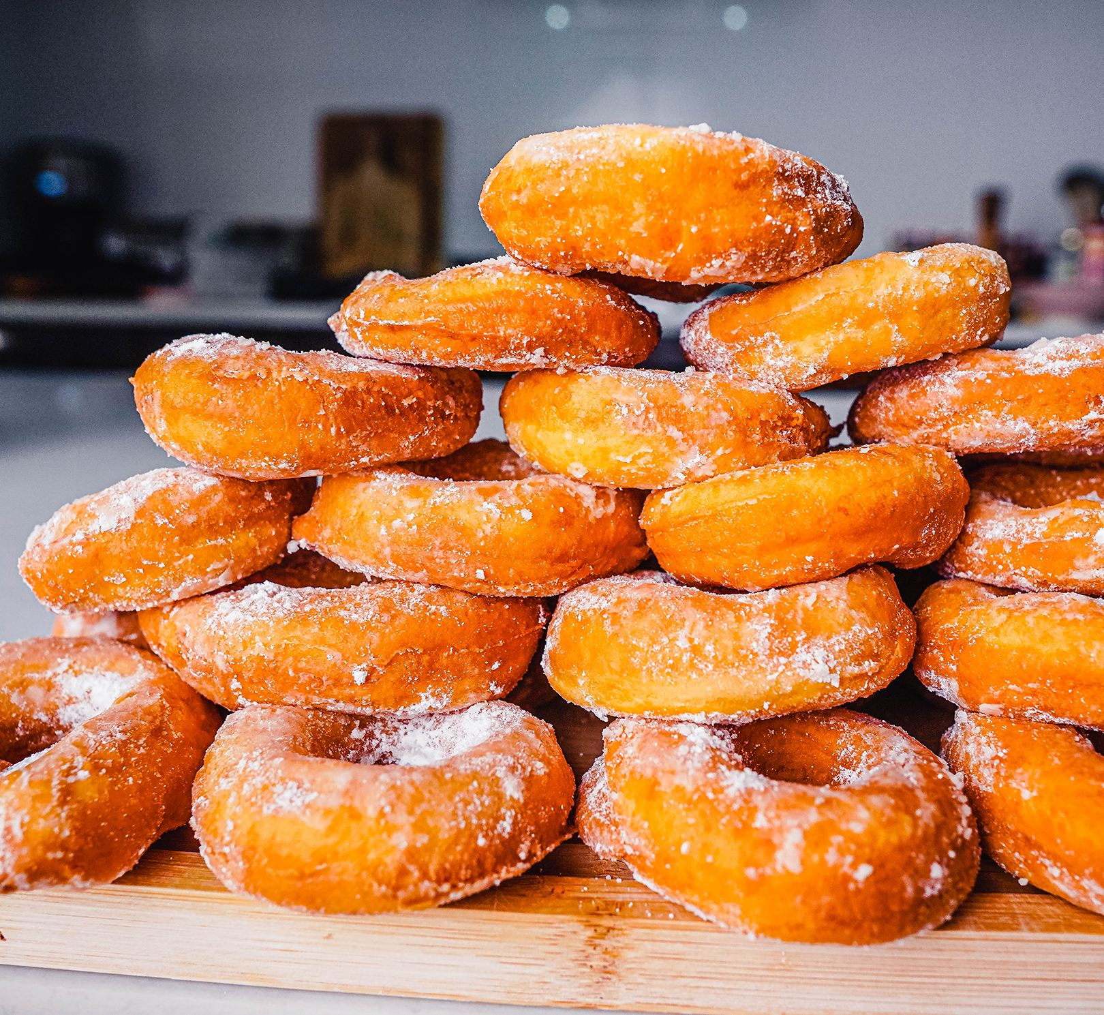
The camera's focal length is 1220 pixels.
The scene depth at the doughnut near (349,645) is 28.4 cm.
The camera's distance to the doughnut ring near (785,824) comes out to 24.9 cm.
Straight-line distance, the doughnut near (349,645) to the doughnut ring near (785,824): 10.6 cm.
In this image, the depth of the spot at pixel (1087,412) is roughly 28.5 cm.
The spot at pixel (153,707) lies at a distance from the spot at pixel (480,679) of about 7.9 cm.
Judging by eye, the spot at pixel (153,707) is 29.5 cm from the camera.
The estimated distance from the spot at pixel (728,673) to the spot at pixel (1087,412) is 10.5 cm.
